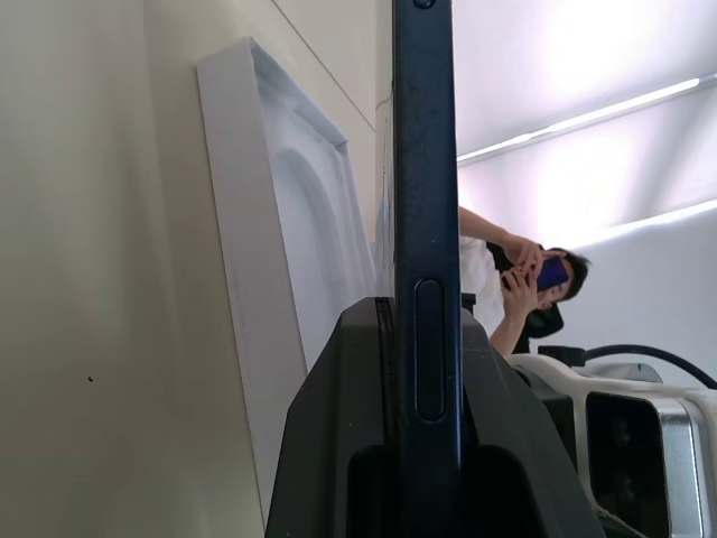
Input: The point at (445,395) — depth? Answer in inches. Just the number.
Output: 2.4
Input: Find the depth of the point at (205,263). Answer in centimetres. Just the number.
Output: 15.8
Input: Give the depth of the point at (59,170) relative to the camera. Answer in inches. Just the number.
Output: 4.5
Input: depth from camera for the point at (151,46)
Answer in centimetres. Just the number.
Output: 16.1
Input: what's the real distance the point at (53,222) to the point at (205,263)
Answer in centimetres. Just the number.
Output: 5.6
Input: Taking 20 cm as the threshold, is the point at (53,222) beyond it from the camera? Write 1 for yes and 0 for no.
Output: 0
